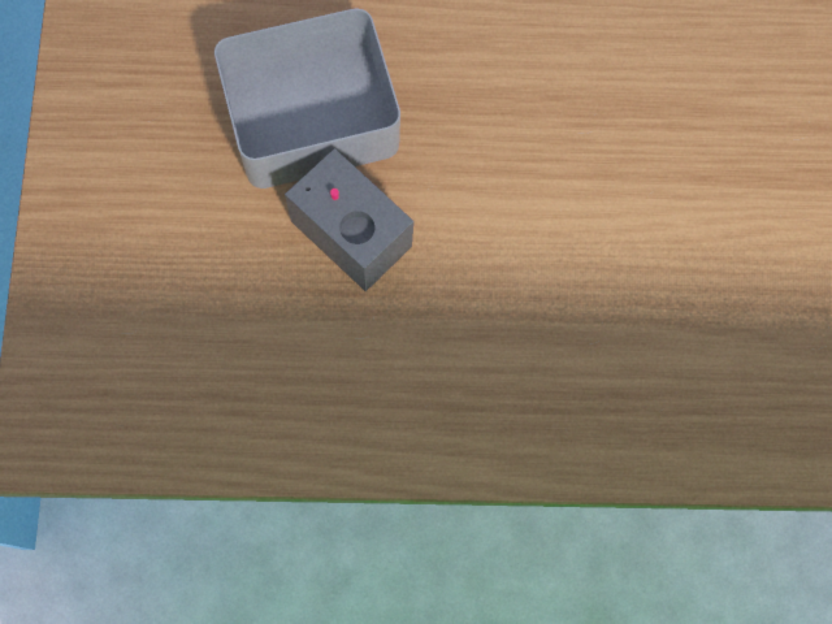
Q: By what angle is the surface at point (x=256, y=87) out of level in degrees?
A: 0 deg
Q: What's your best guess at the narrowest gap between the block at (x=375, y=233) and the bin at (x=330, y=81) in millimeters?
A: 8 millimeters
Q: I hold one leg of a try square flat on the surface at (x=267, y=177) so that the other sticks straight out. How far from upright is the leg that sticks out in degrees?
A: 90 deg
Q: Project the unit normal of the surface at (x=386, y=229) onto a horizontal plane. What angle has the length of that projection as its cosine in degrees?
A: 90 deg
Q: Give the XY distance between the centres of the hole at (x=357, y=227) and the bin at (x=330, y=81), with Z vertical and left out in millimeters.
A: 159 millimeters
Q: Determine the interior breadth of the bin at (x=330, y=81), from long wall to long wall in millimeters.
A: 131 millimeters
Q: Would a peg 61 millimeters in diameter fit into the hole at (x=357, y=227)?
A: no
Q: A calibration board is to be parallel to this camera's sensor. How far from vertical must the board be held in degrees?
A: 74 deg
